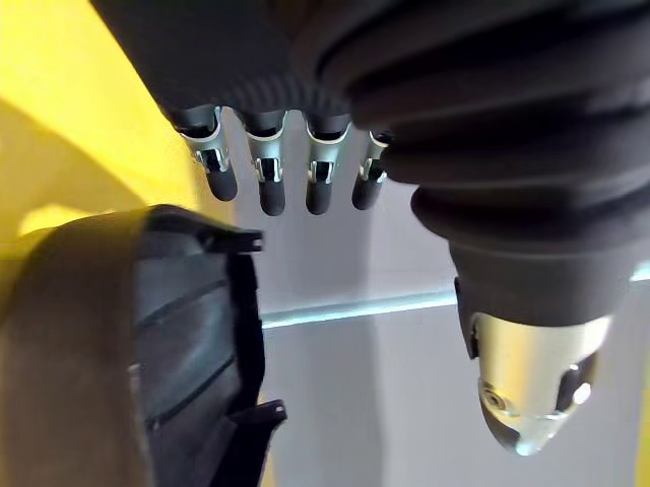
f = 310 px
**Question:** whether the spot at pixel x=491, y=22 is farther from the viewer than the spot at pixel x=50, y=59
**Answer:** no

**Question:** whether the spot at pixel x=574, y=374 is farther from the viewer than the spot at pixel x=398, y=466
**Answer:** no

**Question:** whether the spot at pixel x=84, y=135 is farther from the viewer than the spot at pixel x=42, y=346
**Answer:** yes

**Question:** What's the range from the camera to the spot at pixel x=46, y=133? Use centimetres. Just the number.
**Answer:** 13

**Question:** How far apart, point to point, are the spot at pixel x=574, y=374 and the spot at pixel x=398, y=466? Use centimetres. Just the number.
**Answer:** 82

